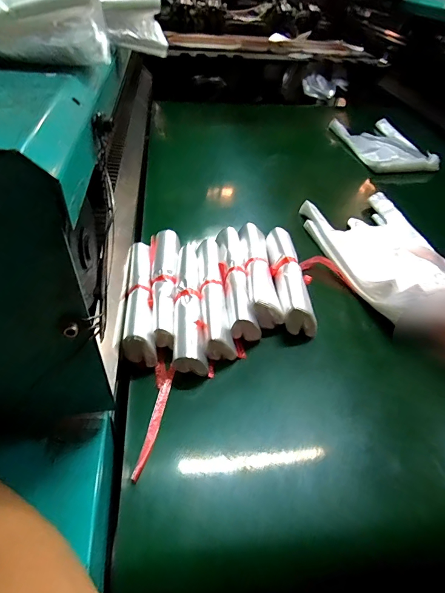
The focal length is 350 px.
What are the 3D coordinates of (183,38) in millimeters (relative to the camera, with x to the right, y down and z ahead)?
(-159, -1051, 1435)

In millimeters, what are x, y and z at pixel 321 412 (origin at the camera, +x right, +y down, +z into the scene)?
(129, 151, 457)

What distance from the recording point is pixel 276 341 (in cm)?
53.0

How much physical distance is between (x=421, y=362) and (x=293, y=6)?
5.761 ft

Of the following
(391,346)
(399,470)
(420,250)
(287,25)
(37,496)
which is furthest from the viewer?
(287,25)

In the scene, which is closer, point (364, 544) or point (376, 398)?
point (364, 544)

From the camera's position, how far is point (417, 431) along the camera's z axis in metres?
0.44

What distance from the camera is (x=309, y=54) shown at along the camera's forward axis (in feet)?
4.31

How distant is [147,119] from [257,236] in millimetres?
617

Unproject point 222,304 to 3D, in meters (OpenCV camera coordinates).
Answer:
(0.000, 0.012, 0.515)

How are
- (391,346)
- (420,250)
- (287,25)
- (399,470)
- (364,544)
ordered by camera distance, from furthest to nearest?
(287,25) > (420,250) > (391,346) > (399,470) > (364,544)

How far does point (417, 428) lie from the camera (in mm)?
440

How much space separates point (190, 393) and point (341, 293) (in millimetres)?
314

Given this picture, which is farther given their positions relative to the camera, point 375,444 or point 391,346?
point 391,346

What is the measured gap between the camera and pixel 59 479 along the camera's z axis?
0.992 ft

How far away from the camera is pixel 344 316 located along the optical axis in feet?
1.87

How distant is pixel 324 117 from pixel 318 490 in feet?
3.70

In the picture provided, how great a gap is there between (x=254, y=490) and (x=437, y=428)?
24.3cm

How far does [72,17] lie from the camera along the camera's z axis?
0.26 meters

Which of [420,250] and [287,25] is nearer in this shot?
[420,250]

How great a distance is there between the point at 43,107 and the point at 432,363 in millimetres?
540

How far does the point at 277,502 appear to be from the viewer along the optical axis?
0.38 meters

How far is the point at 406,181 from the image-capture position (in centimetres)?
94.5
